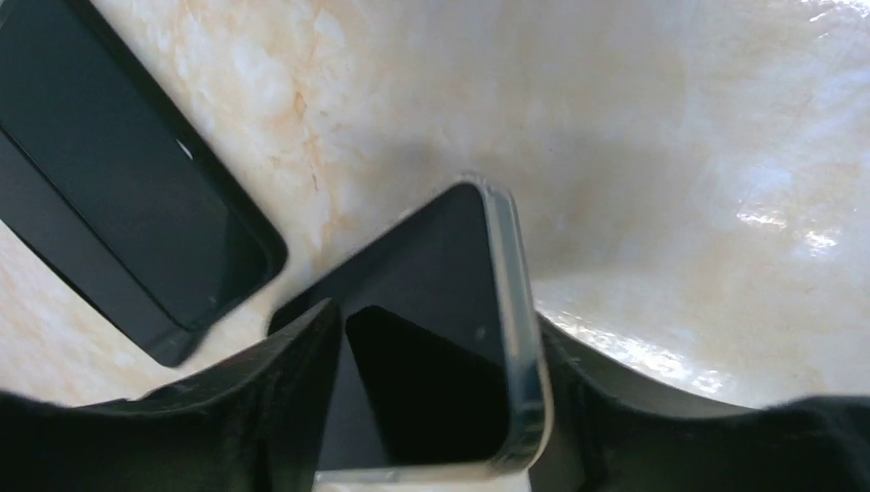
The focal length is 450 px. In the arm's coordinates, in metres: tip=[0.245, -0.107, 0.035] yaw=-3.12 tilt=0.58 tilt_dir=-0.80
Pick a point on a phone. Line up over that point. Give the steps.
Phone: pixel (442, 407)
Where the gripper would land: (423, 309)
Error right in the image ≈ 0.023 m
Error up in the image ≈ 0.002 m
Image right, in the arm's axes = (cos(yaw), sin(yaw)) = (cos(-3.12), sin(-3.12)) = (-1.000, -0.022)
Image up, in the arm's axes = (-sin(yaw), cos(yaw)) = (0.022, -1.000)
Move = error right × image right + error up × image up = 0.023 × (-1.000, -0.022) + 0.002 × (0.022, -1.000) = (-0.023, -0.003) m
New position = tip + move = (0.245, -0.107) + (-0.023, -0.003) = (0.222, -0.110) m
Length of the move = √((-0.023)² + (-0.003)²) = 0.023 m
Lined up to begin with (within 0.02 m)? 0.023 ≥ 0.02, so no
